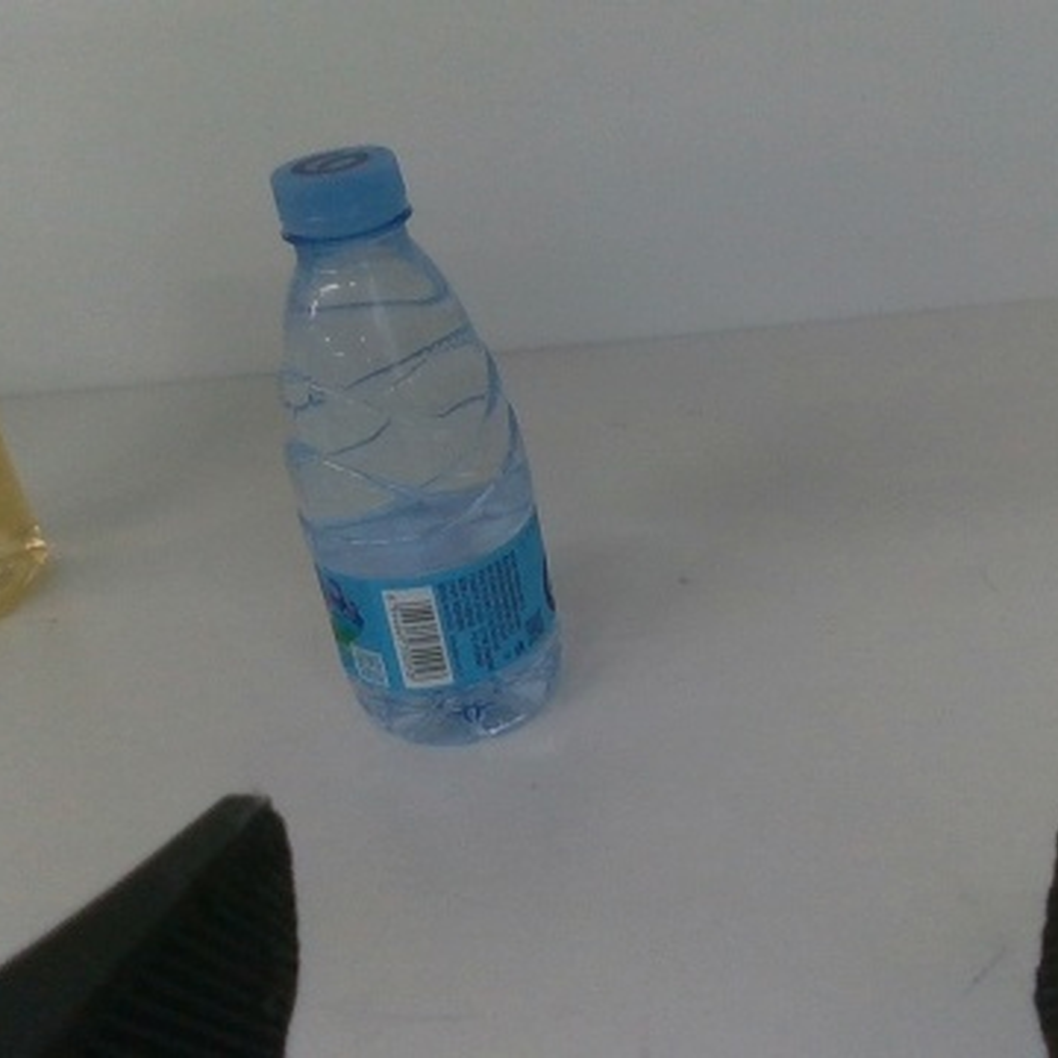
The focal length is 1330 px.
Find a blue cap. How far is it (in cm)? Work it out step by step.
Position in the image: (339, 189)
Edge pixels: (280, 208), (400, 178)
Size in pixels = sqrt((400 - 280)^2 + (208 - 178)^2) = 124 px
Physical size ≈ 2.9 cm
Depth = focal length * physical size / size in pixels = 1330 * 2.9 / 124 = 31.1 cm
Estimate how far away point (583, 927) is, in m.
0.326
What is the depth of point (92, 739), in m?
0.418
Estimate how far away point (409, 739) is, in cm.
38.8
